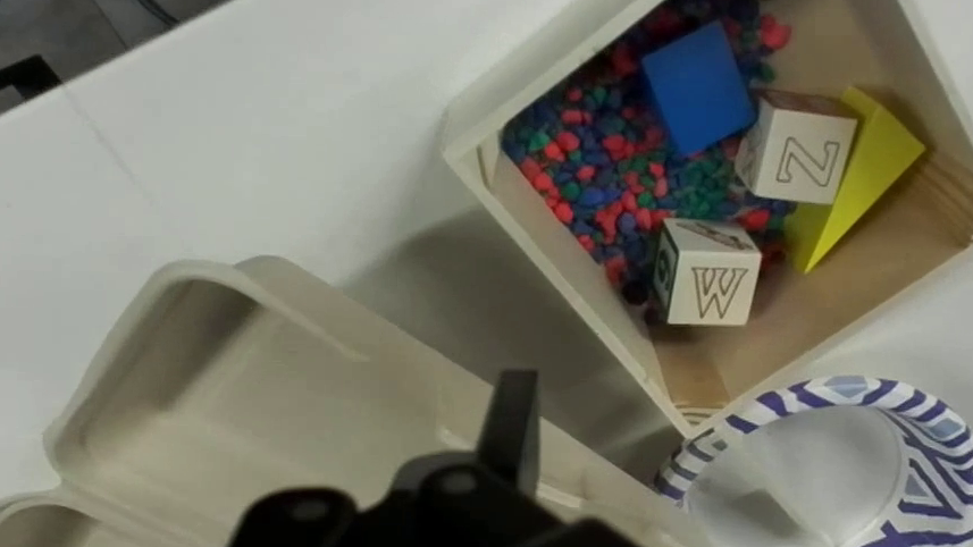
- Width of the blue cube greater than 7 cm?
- no
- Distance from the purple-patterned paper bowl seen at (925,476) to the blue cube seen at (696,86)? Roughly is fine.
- approx. 21 cm
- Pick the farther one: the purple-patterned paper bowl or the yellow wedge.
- the purple-patterned paper bowl
